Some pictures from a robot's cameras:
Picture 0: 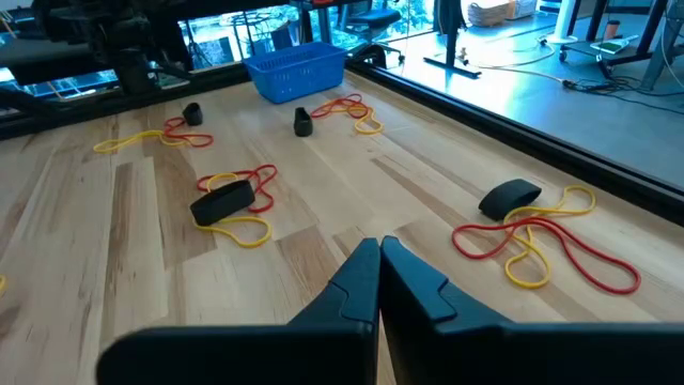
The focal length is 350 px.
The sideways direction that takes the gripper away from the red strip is left.
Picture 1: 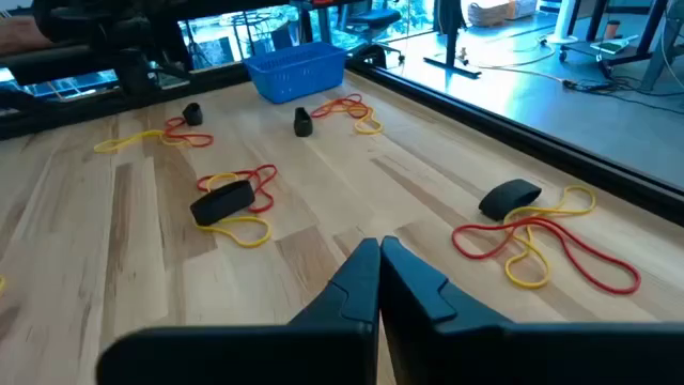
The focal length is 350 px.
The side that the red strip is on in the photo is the right.
